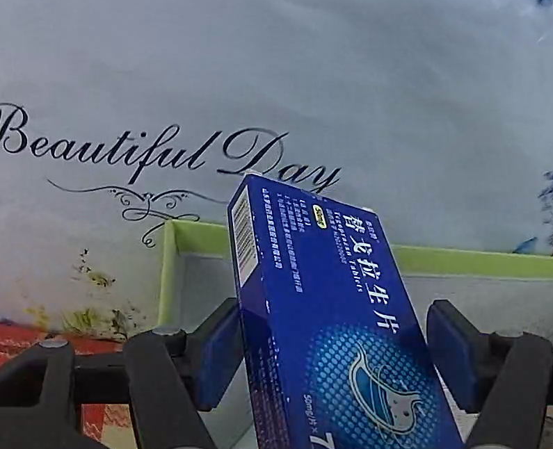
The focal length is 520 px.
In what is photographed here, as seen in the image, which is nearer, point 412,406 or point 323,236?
point 412,406

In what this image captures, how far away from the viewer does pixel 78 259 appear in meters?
0.260

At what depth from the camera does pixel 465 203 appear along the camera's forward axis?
257 mm

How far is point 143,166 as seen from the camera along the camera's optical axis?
228mm

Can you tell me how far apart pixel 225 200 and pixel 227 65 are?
6.8 centimetres

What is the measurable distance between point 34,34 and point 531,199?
26.0 cm

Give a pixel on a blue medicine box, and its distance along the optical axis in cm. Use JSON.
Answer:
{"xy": [337, 339], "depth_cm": 12.6}

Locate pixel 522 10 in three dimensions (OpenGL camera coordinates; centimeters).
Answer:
(10.5, 9.2, -19.2)

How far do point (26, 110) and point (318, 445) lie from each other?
182 millimetres

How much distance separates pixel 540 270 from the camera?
0.286m

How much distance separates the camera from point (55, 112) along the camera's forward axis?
20.6 centimetres

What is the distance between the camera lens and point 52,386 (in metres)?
0.080

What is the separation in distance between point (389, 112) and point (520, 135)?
73 mm

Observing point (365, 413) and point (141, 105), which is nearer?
point (365, 413)

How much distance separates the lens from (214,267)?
0.871ft

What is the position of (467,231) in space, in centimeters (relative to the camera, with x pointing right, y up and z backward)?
(10.5, -0.5, -27.2)

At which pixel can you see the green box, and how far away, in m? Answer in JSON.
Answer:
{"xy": [484, 260], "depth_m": 0.276}

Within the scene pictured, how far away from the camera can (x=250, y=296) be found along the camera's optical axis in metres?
0.135

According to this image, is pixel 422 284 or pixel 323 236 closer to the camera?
pixel 323 236
